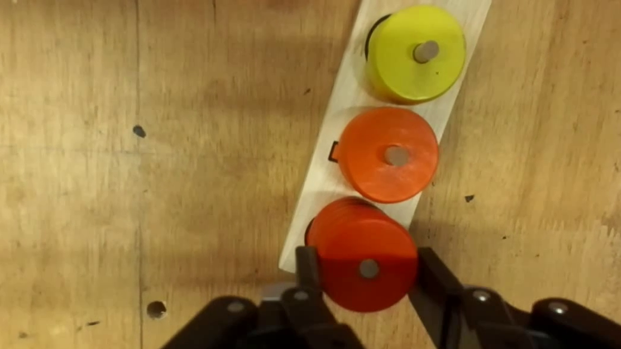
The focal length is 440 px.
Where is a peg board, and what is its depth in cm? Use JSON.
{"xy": [326, 187], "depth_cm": 20.2}
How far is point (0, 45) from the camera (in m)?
0.20
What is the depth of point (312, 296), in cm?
12.7
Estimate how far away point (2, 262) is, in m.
0.22
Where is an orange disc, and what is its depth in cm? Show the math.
Pixel: (387, 150)
Endpoints: (353, 118), (423, 188)
Span in pixels = √((423 − 353)² + (188 − 118)²) = 99 px
Physical span ≈ 3.8 cm
Depth = focal length × physical span / span in pixels = 440 × 3.8 / 99 = 16.9 cm
